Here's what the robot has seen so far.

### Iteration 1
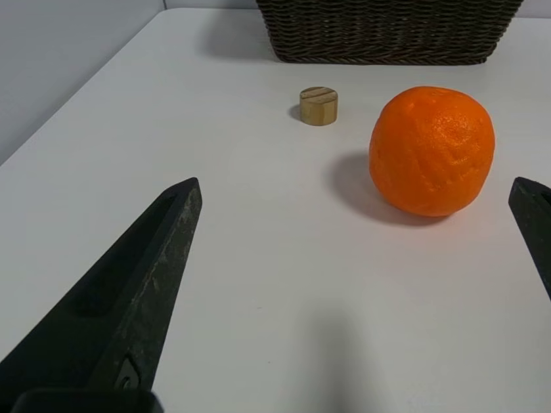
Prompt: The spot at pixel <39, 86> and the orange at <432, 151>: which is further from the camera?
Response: spot at pixel <39, 86>

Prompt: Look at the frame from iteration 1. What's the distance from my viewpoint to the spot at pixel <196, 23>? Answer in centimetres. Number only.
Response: 54.4

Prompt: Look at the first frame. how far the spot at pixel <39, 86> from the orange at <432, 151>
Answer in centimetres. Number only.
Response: 33.7


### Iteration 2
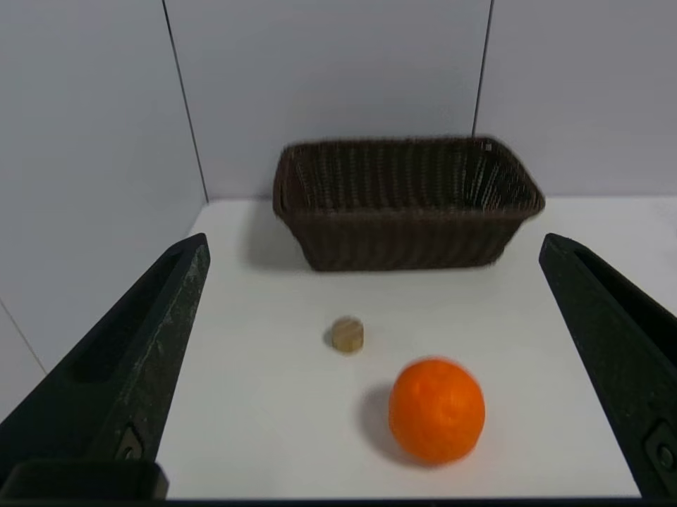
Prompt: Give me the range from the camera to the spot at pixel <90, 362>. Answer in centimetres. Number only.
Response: 7.8


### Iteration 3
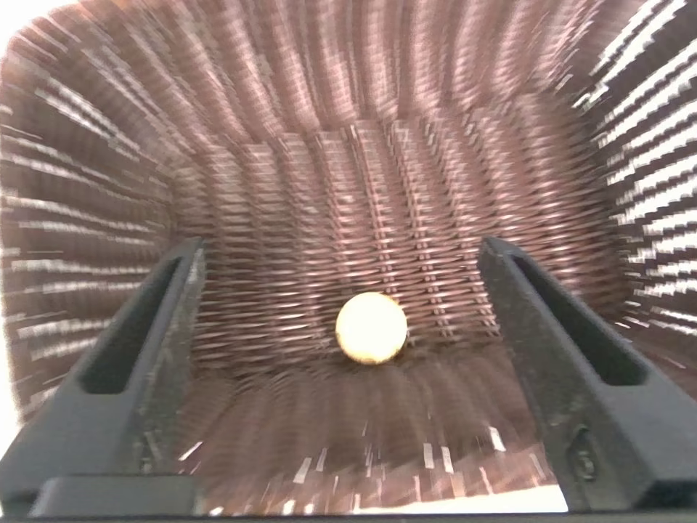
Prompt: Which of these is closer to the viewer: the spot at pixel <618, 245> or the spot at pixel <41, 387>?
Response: spot at pixel <41, 387>

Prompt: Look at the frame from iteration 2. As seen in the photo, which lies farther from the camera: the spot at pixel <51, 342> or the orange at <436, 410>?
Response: spot at pixel <51, 342>

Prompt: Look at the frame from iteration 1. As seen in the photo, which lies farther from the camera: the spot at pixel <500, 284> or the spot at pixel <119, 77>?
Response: spot at pixel <119, 77>

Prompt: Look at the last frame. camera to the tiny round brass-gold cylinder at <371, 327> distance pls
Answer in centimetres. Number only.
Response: 25.3

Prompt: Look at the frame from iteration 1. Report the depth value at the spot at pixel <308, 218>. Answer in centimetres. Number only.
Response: 27.1

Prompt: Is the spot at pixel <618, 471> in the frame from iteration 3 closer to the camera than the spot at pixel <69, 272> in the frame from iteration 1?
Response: yes

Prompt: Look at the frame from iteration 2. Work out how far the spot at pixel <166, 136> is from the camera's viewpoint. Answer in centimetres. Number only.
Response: 56.4

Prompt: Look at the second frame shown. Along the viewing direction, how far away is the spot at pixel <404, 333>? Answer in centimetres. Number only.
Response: 47.3

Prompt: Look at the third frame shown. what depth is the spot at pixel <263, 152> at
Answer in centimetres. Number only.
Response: 27.9

